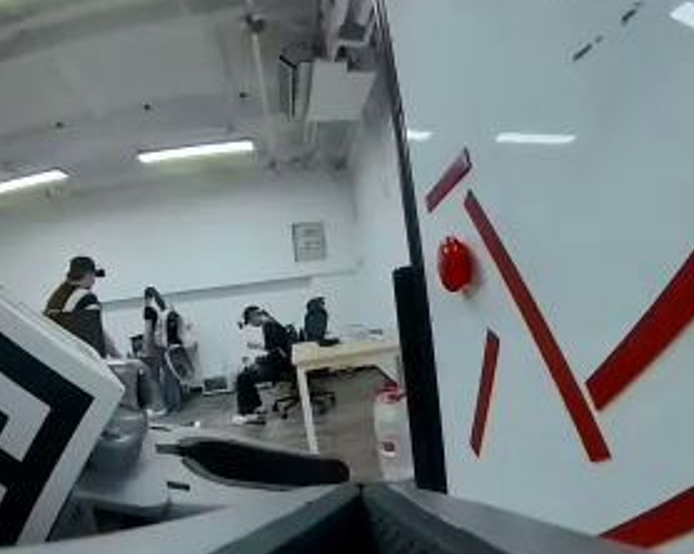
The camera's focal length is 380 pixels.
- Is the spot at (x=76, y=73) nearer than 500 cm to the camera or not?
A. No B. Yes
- B
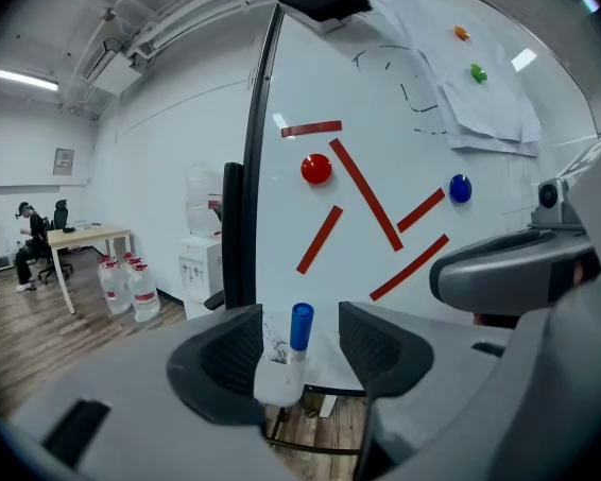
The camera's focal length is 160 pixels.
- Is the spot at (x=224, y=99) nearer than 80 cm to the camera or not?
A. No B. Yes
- A
